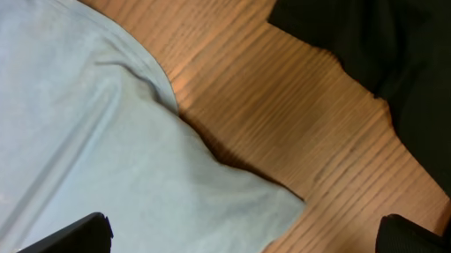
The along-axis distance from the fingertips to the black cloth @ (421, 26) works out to seventeen centimetres.
